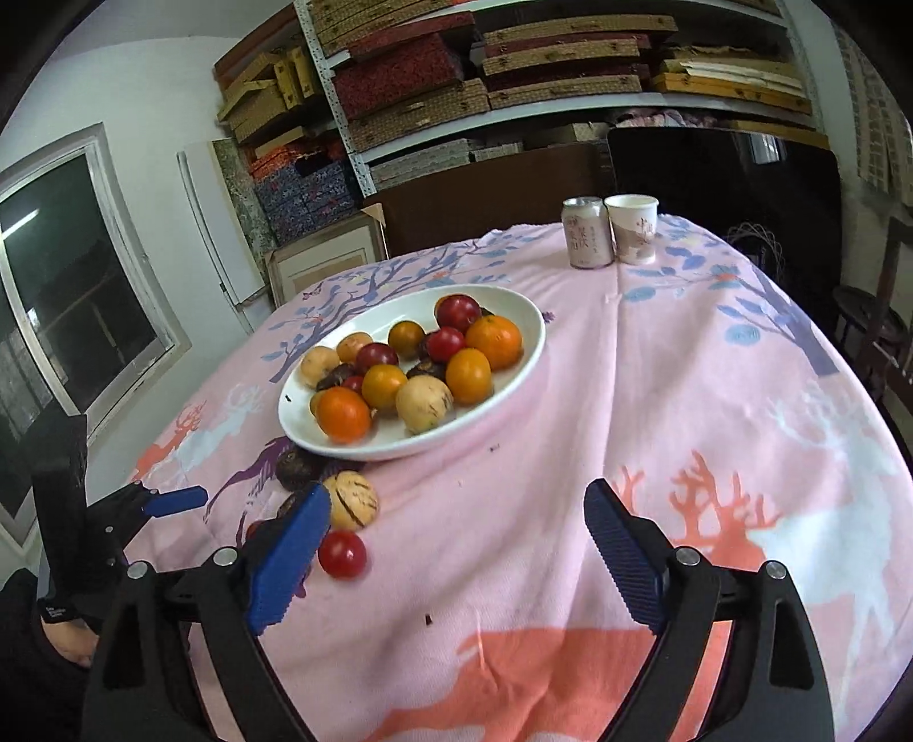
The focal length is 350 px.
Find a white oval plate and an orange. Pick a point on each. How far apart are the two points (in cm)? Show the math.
White oval plate: at (400, 447), depth ≈ 21.6 cm
Orange: at (496, 336), depth ≈ 28.0 cm
Difference in the image plane ≈ 10.3 cm
Depth difference = 28.0 - 21.6 = 6.4 cm
Total distance = √(difference in the image plane² + depth difference²) = √(10.3² + 6.4²) = 12.1 cm
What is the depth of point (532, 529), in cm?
18.0
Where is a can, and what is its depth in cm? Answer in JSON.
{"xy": [585, 217], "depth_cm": 39.0}
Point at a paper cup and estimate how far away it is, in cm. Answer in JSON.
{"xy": [632, 214], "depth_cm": 35.7}
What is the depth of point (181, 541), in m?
0.237
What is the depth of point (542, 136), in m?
1.024
